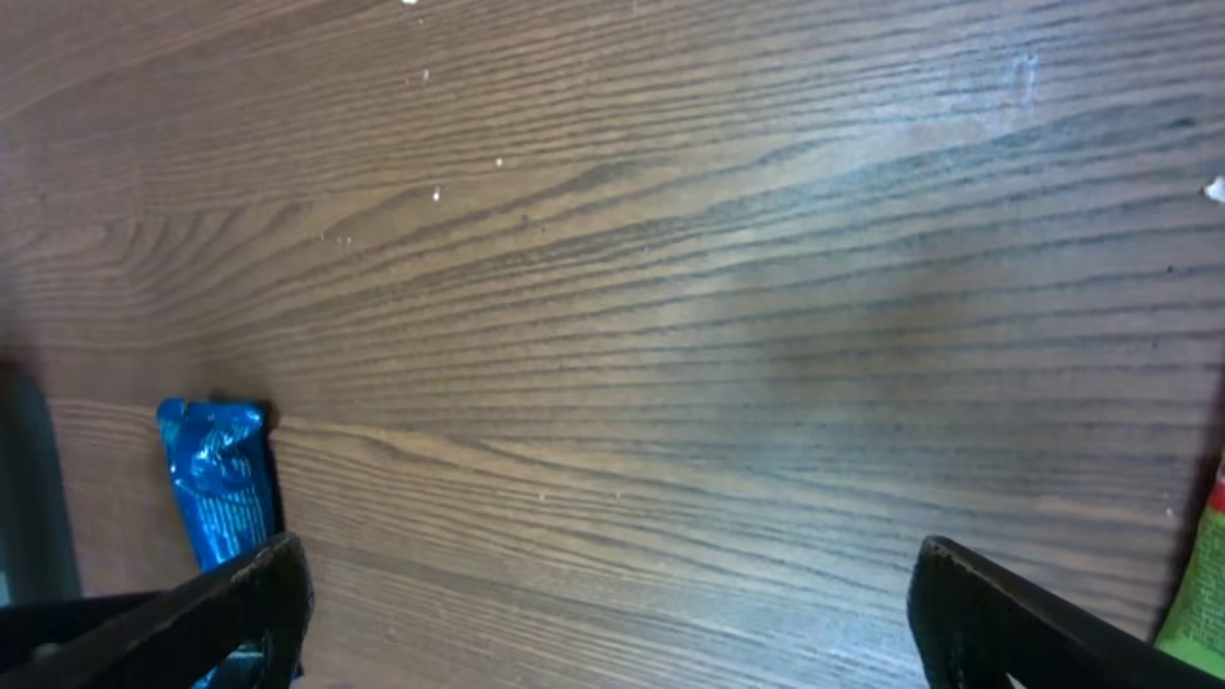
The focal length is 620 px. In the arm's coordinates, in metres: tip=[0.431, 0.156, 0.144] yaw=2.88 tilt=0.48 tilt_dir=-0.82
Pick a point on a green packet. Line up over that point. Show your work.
Green packet: at (1193, 630)
Where the gripper would land: (774, 370)
Offset right in the picture ~ 0.127 m
Offset up in the picture ~ -0.065 m
Picture right, in the arm's axes = (cos(yaw), sin(yaw)) = (cos(2.88), sin(2.88)) = (-0.966, 0.259)
Picture up, in the arm's axes = (-sin(yaw), cos(yaw)) = (-0.259, -0.966)
Move = offset right * picture right + offset up * picture up = 0.127 * (-0.966, 0.259) + (-0.065) * (-0.259, -0.966) = (-0.106, 0.096) m
Goal = tip + move = (0.431, 0.156) + (-0.106, 0.096) = (0.325, 0.252) m
Distance to move = sqrt((-0.106)**2 + 0.096**2) = 0.143 m
Lined up to begin with (within 0.02 m)? 0.143 >= 0.02, so no
